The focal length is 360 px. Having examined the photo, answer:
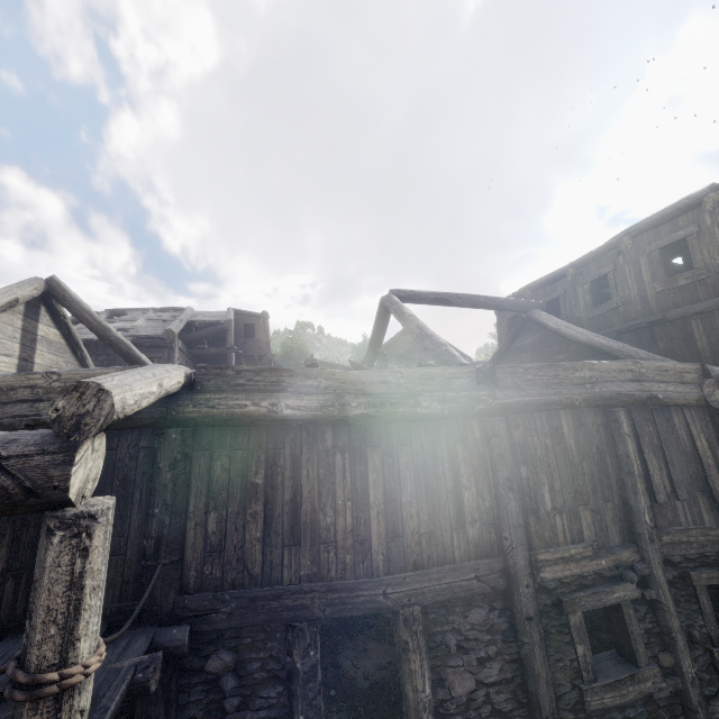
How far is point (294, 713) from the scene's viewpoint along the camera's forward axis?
14.2 feet

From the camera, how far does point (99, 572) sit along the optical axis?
2564 mm

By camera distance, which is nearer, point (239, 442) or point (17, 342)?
point (239, 442)

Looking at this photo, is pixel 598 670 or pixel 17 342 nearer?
pixel 598 670

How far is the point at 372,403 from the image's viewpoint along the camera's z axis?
17.6 feet

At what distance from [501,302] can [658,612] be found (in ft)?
27.0

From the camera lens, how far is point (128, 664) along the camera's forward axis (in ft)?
11.6

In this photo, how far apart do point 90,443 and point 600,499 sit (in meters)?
6.99

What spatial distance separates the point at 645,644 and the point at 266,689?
5583 millimetres

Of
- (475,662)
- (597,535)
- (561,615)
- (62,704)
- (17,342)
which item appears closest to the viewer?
(62,704)

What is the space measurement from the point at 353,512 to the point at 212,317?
1916 cm

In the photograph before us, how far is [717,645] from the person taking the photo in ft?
18.6

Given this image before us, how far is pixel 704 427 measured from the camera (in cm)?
662

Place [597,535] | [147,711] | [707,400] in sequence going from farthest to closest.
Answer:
[707,400], [597,535], [147,711]

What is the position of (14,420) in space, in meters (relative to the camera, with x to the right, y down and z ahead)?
(-4.18, 0.74, 4.35)

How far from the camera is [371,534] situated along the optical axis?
198 inches

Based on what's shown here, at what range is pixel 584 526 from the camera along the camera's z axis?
5.73 meters

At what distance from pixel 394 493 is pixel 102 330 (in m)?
9.21

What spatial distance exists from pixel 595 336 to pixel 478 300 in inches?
136

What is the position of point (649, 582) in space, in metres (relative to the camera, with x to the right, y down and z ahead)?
(4.59, 3.52, 5.68)

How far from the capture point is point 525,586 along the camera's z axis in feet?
16.8

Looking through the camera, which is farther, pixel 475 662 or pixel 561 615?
pixel 561 615

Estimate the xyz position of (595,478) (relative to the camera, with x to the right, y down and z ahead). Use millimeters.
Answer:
(3913, 1961, 5949)
